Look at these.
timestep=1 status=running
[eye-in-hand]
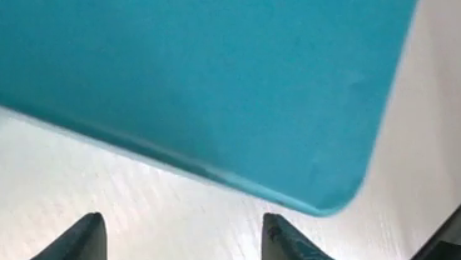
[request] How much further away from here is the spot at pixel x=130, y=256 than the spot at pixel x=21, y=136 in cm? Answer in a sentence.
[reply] Depth difference is 3.7 cm.
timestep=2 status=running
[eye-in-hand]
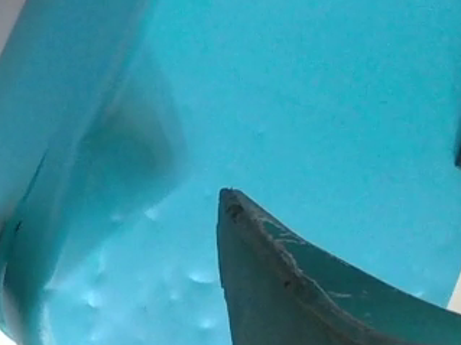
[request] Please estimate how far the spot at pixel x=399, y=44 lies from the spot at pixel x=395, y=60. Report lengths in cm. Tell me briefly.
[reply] ~0.5 cm
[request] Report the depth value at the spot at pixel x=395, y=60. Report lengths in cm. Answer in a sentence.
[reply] The camera is 20.5 cm from the spot at pixel x=395, y=60.
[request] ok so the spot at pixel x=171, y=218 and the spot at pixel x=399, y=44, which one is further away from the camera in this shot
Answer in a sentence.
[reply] The more distant is the spot at pixel x=399, y=44.
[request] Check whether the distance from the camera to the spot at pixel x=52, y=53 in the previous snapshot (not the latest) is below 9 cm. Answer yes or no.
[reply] No
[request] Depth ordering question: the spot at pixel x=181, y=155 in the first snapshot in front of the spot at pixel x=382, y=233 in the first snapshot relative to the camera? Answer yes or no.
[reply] Yes
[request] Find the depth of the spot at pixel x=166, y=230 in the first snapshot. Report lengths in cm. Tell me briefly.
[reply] Close to 22.9 cm.
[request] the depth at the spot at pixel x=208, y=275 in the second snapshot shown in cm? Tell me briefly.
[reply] About 16.8 cm from the camera.
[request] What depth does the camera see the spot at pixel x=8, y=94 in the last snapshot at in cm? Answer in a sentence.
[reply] That's 16.5 cm.
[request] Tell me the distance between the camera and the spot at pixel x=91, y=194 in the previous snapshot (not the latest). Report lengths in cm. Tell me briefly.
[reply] Somewhere near 20.3 cm.
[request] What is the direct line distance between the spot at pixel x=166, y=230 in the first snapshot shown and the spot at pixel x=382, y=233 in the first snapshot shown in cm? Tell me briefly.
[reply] approx 16.9 cm
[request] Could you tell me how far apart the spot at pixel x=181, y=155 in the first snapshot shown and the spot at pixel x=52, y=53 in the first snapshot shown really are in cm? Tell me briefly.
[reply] Best guess: 4.5 cm.
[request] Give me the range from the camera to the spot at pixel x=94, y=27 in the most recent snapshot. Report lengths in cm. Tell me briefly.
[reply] Roughly 14.8 cm from the viewpoint.
